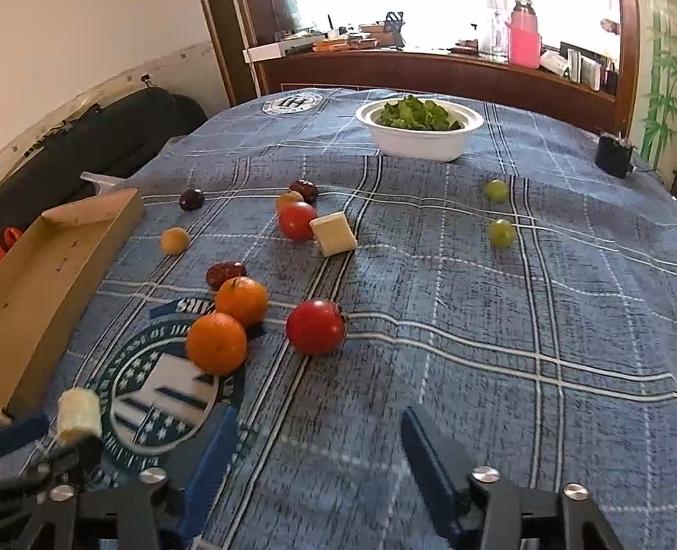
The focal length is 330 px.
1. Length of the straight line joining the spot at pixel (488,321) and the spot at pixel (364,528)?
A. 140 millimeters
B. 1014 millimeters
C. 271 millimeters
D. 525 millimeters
A
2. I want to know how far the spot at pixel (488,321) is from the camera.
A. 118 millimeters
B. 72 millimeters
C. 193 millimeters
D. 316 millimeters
C
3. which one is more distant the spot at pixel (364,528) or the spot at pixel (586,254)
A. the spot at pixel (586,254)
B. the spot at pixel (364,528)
A
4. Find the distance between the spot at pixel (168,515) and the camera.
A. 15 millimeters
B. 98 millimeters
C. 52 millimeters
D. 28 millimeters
C
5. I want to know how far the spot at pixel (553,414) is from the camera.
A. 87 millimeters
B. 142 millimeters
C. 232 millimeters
B
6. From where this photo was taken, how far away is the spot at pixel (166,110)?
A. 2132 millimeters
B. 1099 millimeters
B
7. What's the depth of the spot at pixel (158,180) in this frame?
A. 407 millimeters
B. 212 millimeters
A
